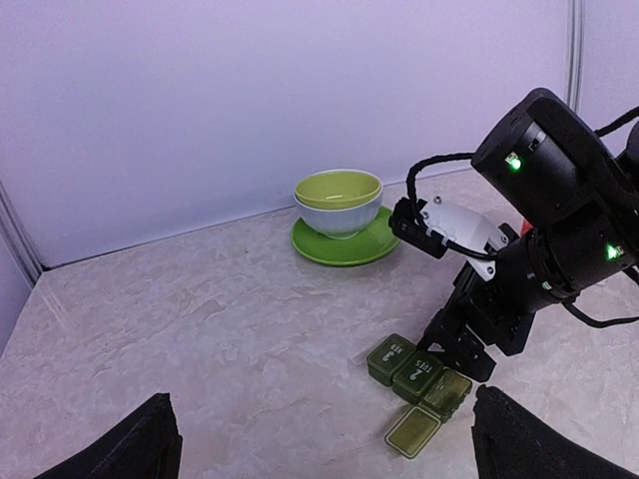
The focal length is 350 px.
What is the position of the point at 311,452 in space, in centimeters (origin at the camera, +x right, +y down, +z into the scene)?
(-0.8, 16.7, 24.2)

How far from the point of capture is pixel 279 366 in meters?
0.32

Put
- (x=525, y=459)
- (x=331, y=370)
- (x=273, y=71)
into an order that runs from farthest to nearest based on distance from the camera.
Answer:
(x=273, y=71) → (x=331, y=370) → (x=525, y=459)

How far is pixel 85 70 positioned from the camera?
15.54 inches

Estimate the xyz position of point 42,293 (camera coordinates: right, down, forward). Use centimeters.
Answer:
(-45.4, 8.8, 44.6)

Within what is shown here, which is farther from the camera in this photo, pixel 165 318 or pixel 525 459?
pixel 165 318

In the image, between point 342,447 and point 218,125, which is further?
point 218,125

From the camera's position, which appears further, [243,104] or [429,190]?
[429,190]

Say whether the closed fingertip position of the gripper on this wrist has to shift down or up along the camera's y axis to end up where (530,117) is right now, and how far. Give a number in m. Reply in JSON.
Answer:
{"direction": "up", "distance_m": 0.116}

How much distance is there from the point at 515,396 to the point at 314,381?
181 millimetres

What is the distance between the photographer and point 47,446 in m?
0.23

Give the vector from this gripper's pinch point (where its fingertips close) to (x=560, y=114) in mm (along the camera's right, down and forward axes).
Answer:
(125, -117, 54)

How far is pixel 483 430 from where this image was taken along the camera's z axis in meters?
0.09

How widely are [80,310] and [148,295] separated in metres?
0.11

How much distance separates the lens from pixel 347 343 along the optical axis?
0.33 m

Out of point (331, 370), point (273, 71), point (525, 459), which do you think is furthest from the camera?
point (273, 71)

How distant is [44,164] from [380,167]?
1.916 ft

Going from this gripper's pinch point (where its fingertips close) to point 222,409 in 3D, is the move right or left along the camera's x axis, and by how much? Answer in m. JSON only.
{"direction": "left", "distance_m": 0.089}

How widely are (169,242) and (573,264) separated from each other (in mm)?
526

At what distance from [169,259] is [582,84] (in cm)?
93.5

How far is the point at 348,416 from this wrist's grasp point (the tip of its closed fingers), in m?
0.20

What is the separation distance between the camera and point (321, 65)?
49.8 cm

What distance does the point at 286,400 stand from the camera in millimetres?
285

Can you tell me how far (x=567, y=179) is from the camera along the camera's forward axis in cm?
15.8

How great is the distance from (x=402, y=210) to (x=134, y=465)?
0.822 ft

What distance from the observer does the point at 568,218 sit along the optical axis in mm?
174

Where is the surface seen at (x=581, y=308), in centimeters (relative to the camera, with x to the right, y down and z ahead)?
(29.3, 7.8, 31.6)
